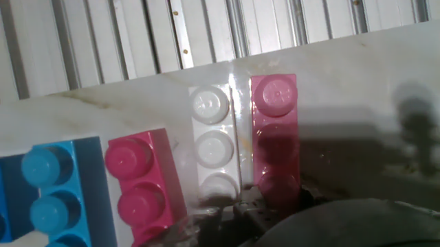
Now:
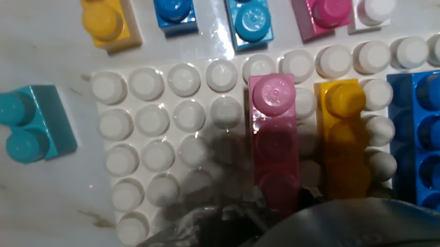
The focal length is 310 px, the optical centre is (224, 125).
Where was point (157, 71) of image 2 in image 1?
out of view
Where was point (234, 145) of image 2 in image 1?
out of view
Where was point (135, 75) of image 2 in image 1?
out of view
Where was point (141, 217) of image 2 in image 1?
out of view
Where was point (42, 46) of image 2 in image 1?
out of view
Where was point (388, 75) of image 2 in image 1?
out of view
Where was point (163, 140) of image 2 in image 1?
out of view
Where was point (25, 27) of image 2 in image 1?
out of view
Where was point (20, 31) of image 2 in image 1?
out of view
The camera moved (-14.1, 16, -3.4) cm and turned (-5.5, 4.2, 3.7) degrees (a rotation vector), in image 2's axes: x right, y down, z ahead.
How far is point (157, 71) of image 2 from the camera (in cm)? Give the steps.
Same point in image 1: out of view, so can't triangulate
Depth by eye ≈ 25.9 cm
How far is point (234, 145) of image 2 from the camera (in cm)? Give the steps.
Same point in image 1: out of view, so can't triangulate
Depth by eye ≈ 26.9 cm
